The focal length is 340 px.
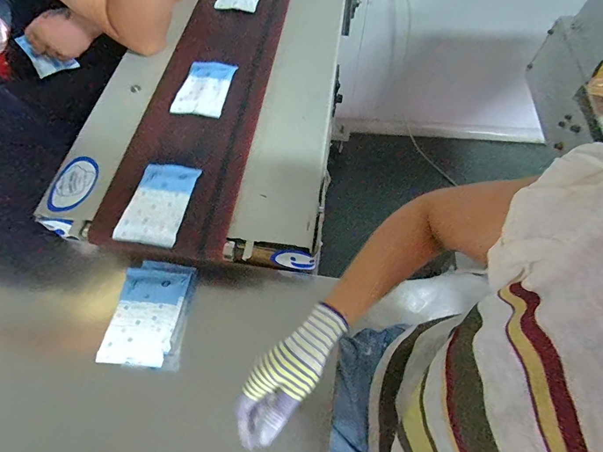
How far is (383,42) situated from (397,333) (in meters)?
1.143

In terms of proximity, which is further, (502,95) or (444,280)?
(502,95)

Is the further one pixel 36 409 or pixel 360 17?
pixel 360 17

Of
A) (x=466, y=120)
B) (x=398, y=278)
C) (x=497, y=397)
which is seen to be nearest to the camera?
(x=497, y=397)

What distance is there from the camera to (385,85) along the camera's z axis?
151.9 centimetres

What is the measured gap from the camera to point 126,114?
0.626 m

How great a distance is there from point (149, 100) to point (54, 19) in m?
0.252

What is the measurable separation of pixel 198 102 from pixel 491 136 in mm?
1594

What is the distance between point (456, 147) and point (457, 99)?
1.217ft

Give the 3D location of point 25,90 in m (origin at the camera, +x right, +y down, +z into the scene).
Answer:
(-0.623, -0.306, 0.776)

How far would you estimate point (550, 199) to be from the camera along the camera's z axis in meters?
0.221

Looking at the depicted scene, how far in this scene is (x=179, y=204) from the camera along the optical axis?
49.6cm

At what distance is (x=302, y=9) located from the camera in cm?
70.1

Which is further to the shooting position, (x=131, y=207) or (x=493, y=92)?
(x=493, y=92)

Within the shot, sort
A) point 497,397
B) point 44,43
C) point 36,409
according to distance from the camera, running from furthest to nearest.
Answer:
point 36,409, point 44,43, point 497,397

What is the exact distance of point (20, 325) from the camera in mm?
839

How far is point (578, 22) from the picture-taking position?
2.469 ft

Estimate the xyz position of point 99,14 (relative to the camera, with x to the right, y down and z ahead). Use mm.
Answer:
(-342, -359, 584)

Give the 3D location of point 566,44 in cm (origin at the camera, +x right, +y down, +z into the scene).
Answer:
(61.4, -42.1, 79.8)

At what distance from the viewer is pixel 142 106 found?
2.048ft

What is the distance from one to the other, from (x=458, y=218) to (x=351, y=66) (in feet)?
4.112

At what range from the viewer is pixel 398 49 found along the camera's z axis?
4.335ft

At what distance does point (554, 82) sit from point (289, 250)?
727mm
